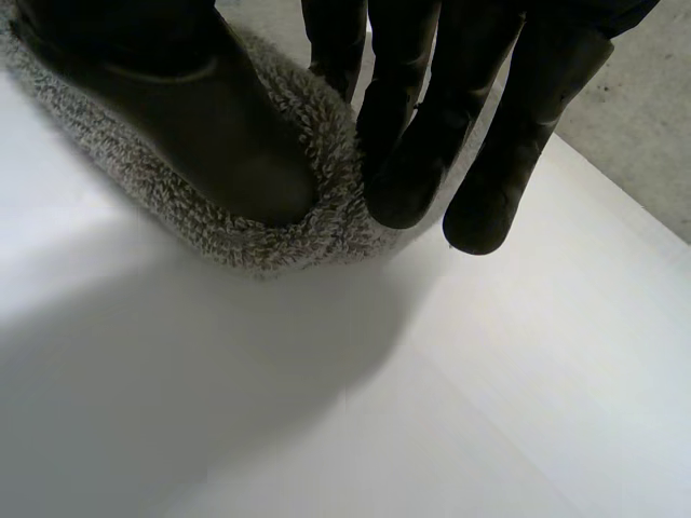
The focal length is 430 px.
[request] Is point (688, 366) at a shallower depth than point (658, 54)? (yes/no)
[reply] yes
[request] Tell me how far into the scene point (626, 232) sits, measured from the camera. Use inches.
[reply] 18.1 inches
[request] what is distance of point (673, 195) to the camera
Use inches.
[reply] 21.4 inches
[request] Guess how far point (247, 366) is from the lens. Use inches.
[reply] 5.9 inches
[request] Report the depth value at point (636, 92). Use inches.
[reply] 20.8 inches
[request] Work out how far point (84, 432) is from the camera's viewpoint. Use inches.
[reply] 4.7 inches
